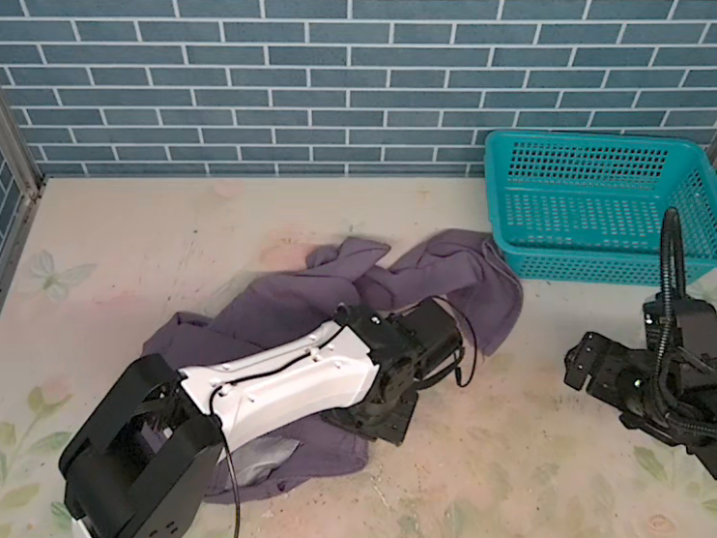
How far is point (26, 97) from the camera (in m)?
1.13
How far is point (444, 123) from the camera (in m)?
1.19
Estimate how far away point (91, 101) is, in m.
1.14
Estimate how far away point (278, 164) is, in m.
1.27
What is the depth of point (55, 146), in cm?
121.6
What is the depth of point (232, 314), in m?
0.98
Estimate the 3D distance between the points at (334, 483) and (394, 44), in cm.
62.9
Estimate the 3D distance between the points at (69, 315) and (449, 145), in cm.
67.2
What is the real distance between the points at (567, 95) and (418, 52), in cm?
25.8
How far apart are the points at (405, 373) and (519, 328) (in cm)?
42.7
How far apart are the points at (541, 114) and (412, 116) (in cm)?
21.3
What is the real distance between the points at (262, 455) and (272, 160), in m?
0.54
